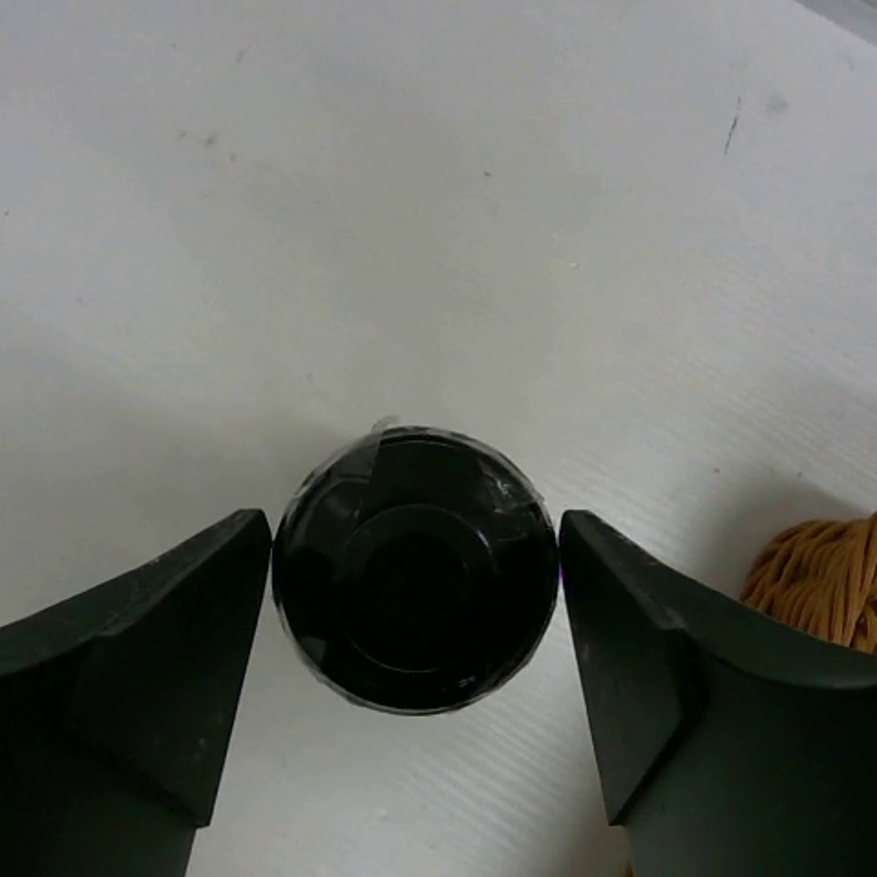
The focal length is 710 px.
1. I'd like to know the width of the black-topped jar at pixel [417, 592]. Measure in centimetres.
About 5.7 cm.
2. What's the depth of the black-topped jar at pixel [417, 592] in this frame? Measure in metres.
0.136 m, roughly.
